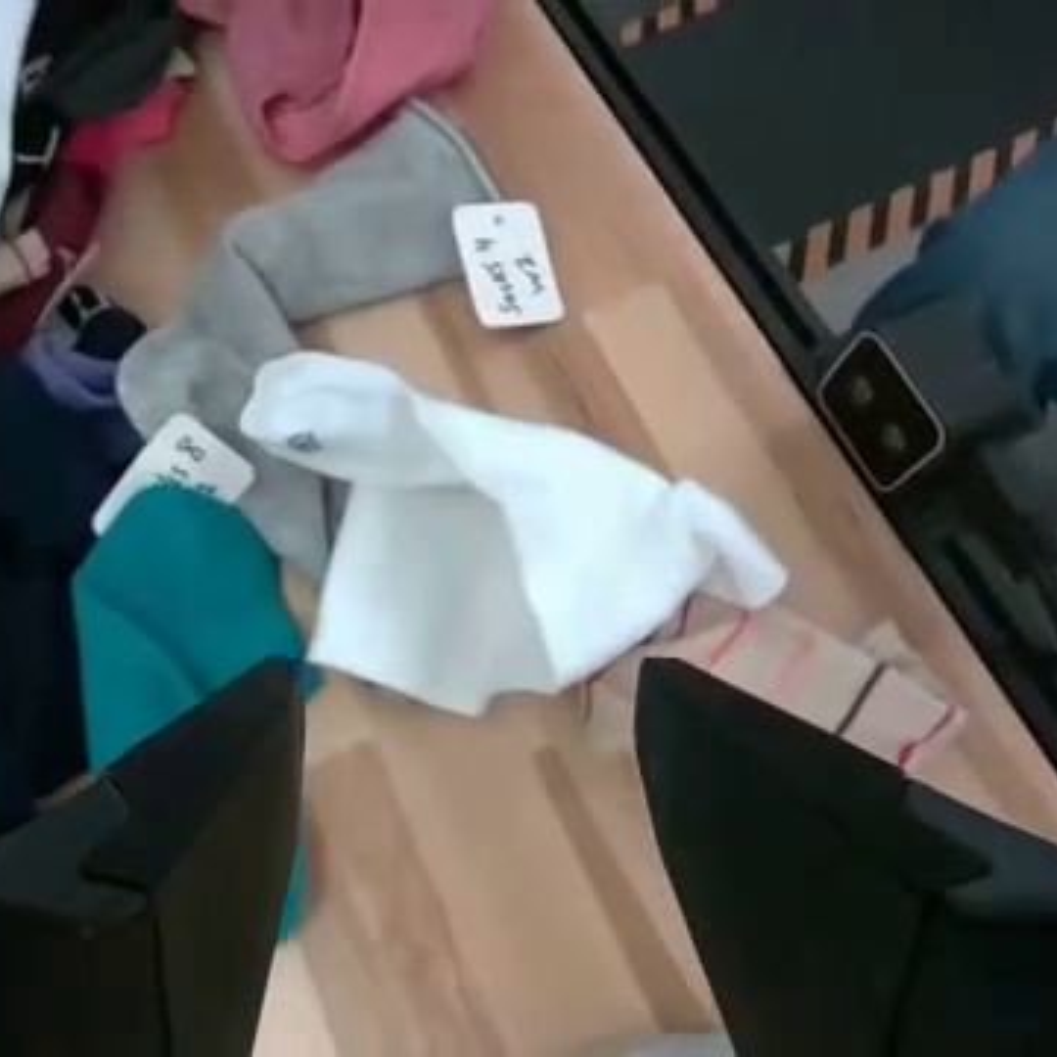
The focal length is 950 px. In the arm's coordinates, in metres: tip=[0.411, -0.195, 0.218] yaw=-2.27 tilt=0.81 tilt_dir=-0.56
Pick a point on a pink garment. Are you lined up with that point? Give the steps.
Pink garment: at (333, 57)
Going straight down, the gripper lands at: (524, 882)
Error right in the picture ≈ -0.056 m
Error up in the picture ≈ 0.316 m
Picture right, in the arm's axes = (cos(yaw), sin(yaw)) = (cos(-2.27), sin(-2.27)) = (-0.644, -0.765)
Picture up, in the arm's axes = (-sin(yaw), cos(yaw)) = (0.765, -0.644)
Move = error right · picture right + error up · picture up = -0.056 · (-0.644, -0.765) + 0.316 · (0.765, -0.644) = (0.278, -0.161) m
Goal = tip + move = (0.411, -0.195) + (0.278, -0.161) = (0.689, -0.356) m
Distance to move = √(0.278² + (-0.161)²) = 0.321 m
Lined up (within 0.02 m)? 0.321 ≥ 0.02, so no
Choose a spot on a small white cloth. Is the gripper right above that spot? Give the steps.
Small white cloth: at (529, 547)
Going straight down, the gripper lands at: (524, 882)
Error right in the picture ≈ 0.009 m
Error up in the picture ≈ 0.086 m
Picture right, in the arm's axes = (cos(yaw), sin(yaw)) = (cos(-2.27), sin(-2.27)) = (-0.644, -0.765)
Picture up, in the arm's axes = (-sin(yaw), cos(yaw)) = (0.765, -0.644)
Move = error right · picture right + error up · picture up = 0.009 · (-0.644, -0.765) + 0.086 · (0.765, -0.644) = (0.060, -0.062) m
Goal = tip + move = (0.411, -0.195) + (0.060, -0.062) = (0.471, -0.257) m
Distance to move = √(0.060² + (-0.062)²) = 0.086 m
Lined up (within 0.02 m)? 0.086 ≥ 0.02, so no
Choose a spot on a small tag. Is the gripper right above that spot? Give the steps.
Small tag: at (494, 224)
Going straight down, the gripper lands at: (524, 882)
Error right in the picture ≈ 0.004 m
Error up in the picture ≈ 0.228 m
Picture right, in the arm's axes = (cos(yaw), sin(yaw)) = (cos(-2.27), sin(-2.27)) = (-0.644, -0.765)
Picture up, in the arm's axes = (-sin(yaw), cos(yaw)) = (0.765, -0.644)
Move = error right · picture right + error up · picture up = 0.004 · (-0.644, -0.765) + 0.228 · (0.765, -0.644) = (0.172, -0.150) m
Goal = tip + move = (0.411, -0.195) + (0.172, -0.150) = (0.583, -0.345) m
Distance to move = √(0.172² + (-0.150)²) = 0.228 m
Lined up (within 0.02 m)? 0.228 ≥ 0.02, so no
